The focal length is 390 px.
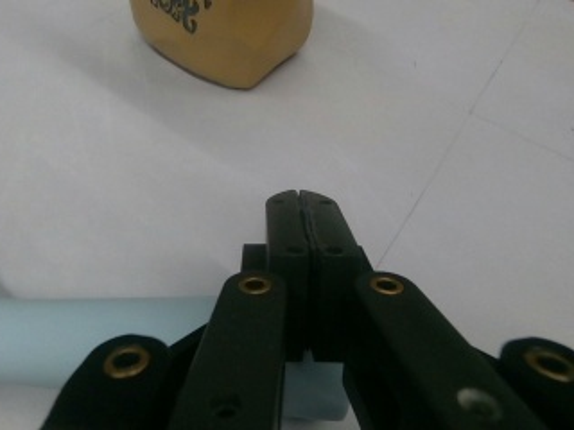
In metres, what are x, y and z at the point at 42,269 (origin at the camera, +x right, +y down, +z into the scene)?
(-0.079, 0.018, 0.121)

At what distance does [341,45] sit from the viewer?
0.682ft

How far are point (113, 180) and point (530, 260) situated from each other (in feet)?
0.510

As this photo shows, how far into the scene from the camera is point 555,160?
0.176m

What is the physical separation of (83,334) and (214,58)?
12.2cm

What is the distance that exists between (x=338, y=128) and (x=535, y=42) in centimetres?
14.7

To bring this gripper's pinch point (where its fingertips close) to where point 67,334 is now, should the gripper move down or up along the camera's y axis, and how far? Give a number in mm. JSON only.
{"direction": "down", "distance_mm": 21}

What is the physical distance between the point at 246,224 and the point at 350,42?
0.130 metres

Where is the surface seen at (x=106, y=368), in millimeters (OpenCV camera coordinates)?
(-26, 22, 54)

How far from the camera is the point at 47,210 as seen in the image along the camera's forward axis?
5.23 inches

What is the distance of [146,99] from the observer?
0.553 feet

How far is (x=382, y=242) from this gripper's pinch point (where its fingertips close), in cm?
4.3

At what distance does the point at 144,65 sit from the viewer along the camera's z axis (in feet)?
0.594

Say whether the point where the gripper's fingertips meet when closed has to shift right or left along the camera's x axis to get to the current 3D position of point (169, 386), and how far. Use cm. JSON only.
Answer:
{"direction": "left", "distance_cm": 2.0}

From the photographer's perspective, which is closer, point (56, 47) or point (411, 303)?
point (411, 303)

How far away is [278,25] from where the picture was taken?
161mm

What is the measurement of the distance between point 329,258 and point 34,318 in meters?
0.069

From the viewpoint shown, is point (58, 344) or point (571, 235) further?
point (571, 235)

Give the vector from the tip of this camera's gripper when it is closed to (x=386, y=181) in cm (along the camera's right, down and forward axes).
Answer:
(3.7, -2.0, 4.5)

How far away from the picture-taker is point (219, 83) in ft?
0.575

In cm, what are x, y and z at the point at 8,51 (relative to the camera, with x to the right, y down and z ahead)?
(-13.2, -7.8, 17.6)

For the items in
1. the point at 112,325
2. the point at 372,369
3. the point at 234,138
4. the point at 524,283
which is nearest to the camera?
the point at 372,369

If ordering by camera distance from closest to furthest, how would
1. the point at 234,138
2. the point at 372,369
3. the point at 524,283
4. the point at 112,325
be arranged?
the point at 372,369 < the point at 112,325 < the point at 524,283 < the point at 234,138

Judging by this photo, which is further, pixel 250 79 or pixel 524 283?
pixel 250 79

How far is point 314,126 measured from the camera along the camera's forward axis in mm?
171

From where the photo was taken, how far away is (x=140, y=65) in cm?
18.1
